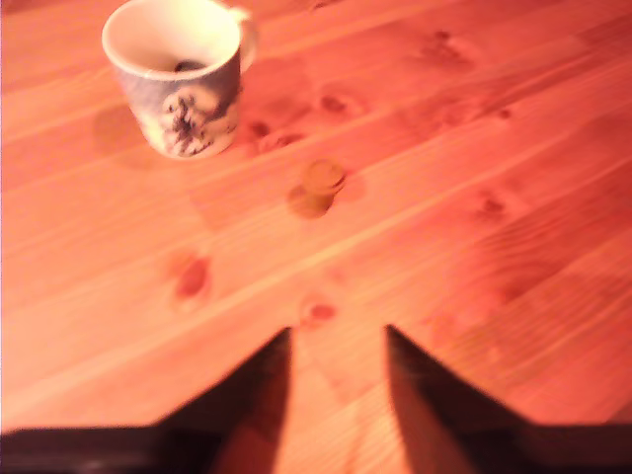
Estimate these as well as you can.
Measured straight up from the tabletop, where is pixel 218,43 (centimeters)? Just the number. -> 5.8
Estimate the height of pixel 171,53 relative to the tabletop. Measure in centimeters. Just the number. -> 3.9
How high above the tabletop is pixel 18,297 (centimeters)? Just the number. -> 0.0
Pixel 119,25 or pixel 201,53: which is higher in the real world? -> pixel 119,25
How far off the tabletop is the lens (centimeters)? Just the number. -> 26.8
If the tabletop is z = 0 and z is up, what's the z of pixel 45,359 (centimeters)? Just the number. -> 0.0
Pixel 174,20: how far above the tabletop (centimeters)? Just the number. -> 6.4
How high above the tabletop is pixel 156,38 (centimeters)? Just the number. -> 5.4
